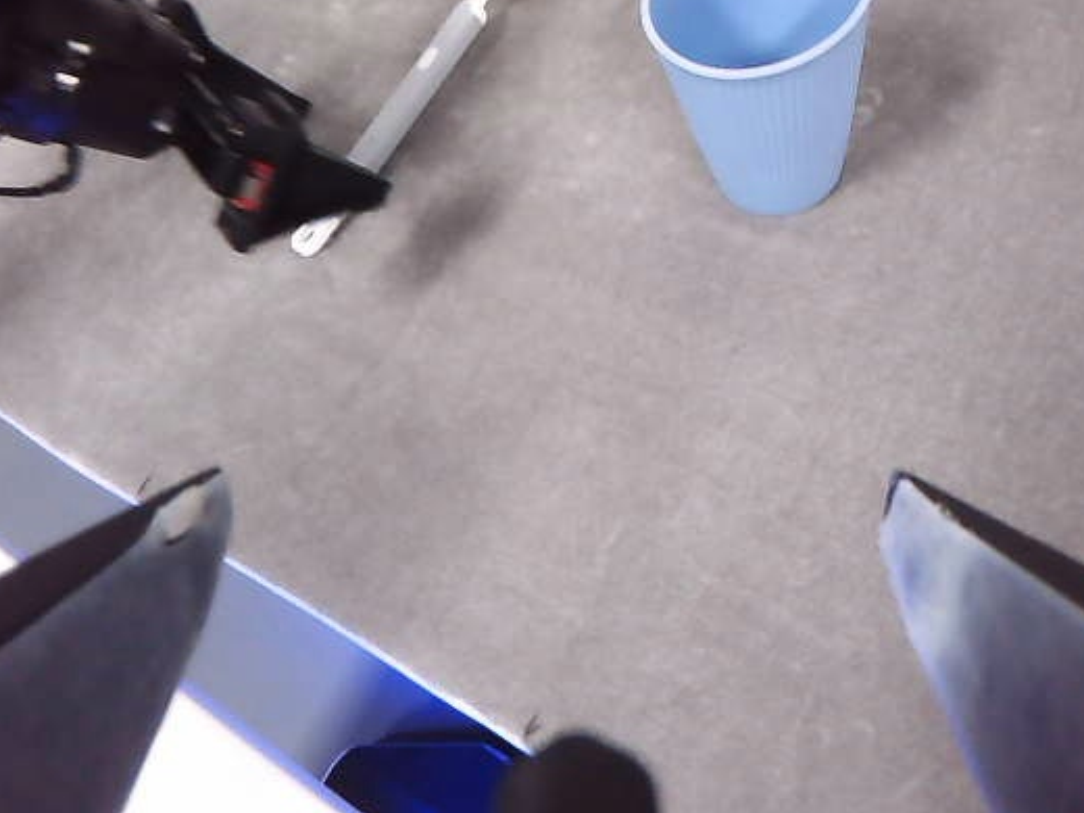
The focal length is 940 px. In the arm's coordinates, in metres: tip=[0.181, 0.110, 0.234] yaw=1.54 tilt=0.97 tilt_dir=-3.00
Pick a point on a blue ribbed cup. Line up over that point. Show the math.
Blue ribbed cup: pixel (757, 1)
Going straight down, the gripper lands at: (714, 744)
Gap right in the image ≈ 0.046 m
Gap up in the image ≈ 0.262 m
Image right, in the arm's axes = (cos(yaw), sin(yaw)) = (cos(1.54), sin(1.54)) = (0.031, 1.000)
Image up, in the arm's axes = (-sin(yaw), cos(yaw)) = (-1.000, 0.031)
Move = gap right × image right + gap up × image up = 0.046 × (0.031, 1.000) + 0.262 × (-1.000, 0.031) = (-0.261, 0.054) m
New position = tip + move = (0.181, 0.110) + (-0.261, 0.054) = (-0.080, 0.164) m
Distance to move = √((-0.261)² + 0.054²) = 0.267 m
Lined up before the move (within 0.02 m)? 0.267 ≥ 0.02, so no
